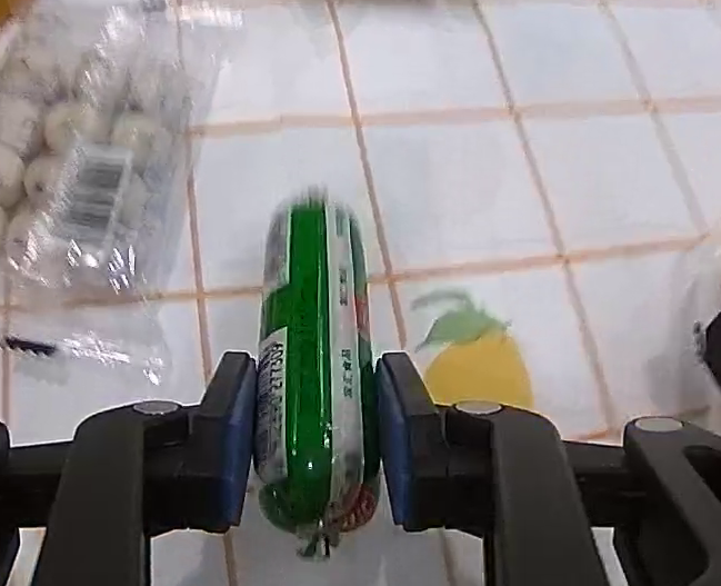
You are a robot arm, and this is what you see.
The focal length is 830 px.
pixel of the tablecloth:
633,100
the spot at pixel 664,368 z-depth (cm):
21.0
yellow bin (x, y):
yellow bin not visible
the green sausage stick at 314,324 z distance from camera (cm):
14.6
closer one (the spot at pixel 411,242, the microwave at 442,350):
no microwave in view
